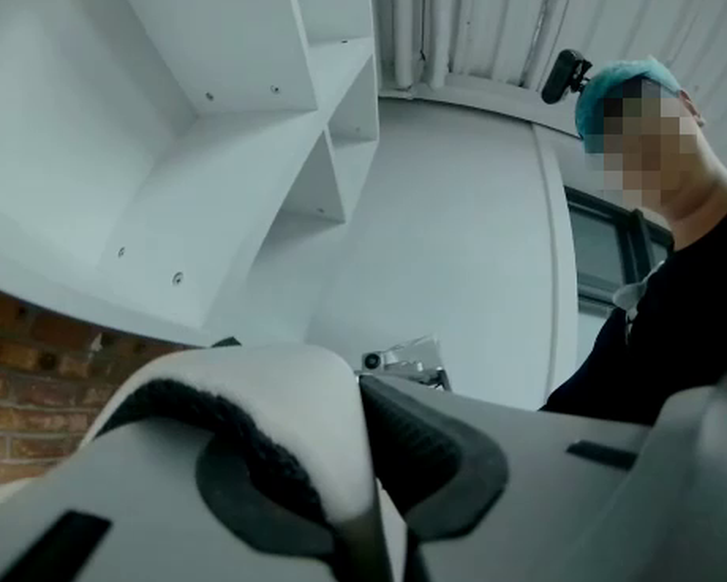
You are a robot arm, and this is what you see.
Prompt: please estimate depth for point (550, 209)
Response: I'd say 0.886 meters.

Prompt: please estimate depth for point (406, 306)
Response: I'd say 0.813 meters.

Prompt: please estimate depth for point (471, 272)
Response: I'd say 0.831 meters.

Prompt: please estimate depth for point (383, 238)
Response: I'd say 0.894 meters.

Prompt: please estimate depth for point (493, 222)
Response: I'd say 0.885 meters.

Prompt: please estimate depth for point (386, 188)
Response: I'd say 0.965 meters.

